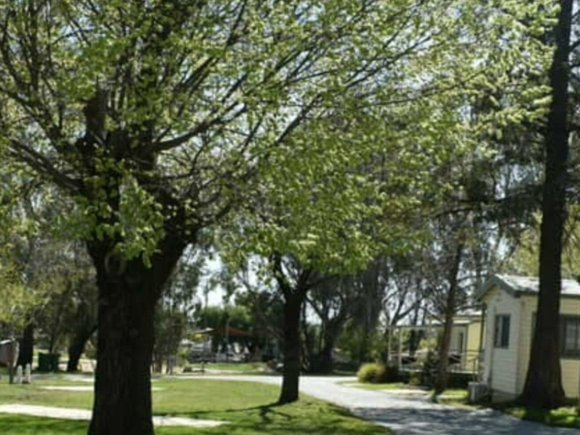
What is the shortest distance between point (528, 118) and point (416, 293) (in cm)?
4065

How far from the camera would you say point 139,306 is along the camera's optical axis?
42.5ft

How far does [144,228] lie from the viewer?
973 cm

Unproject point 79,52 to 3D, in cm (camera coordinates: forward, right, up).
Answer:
(1081, -213, 167)

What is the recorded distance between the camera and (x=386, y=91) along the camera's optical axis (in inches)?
454

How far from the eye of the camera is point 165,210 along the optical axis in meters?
11.8

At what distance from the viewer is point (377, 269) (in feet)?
152

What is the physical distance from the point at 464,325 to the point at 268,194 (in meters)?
36.4

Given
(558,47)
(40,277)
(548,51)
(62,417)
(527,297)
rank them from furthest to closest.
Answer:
(40,277), (527,297), (558,47), (62,417), (548,51)

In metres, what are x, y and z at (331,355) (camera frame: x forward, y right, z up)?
(56.76, 2.25, -7.42)

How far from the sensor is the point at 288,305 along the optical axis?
2484cm

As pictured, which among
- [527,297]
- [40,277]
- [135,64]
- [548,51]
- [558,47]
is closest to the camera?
[135,64]

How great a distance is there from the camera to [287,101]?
11.1 m

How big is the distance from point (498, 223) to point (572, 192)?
2234 mm

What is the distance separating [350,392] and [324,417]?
1073 cm

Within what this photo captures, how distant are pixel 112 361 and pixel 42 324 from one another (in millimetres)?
41138

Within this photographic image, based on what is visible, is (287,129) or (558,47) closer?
(287,129)

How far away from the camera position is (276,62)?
10.9 m

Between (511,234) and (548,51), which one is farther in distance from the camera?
(511,234)

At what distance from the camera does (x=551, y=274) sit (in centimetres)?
2573

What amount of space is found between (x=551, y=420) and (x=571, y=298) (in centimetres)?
760

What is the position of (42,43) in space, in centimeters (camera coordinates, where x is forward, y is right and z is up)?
(1113, -258, 182)

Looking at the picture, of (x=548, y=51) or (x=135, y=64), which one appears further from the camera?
(x=548, y=51)
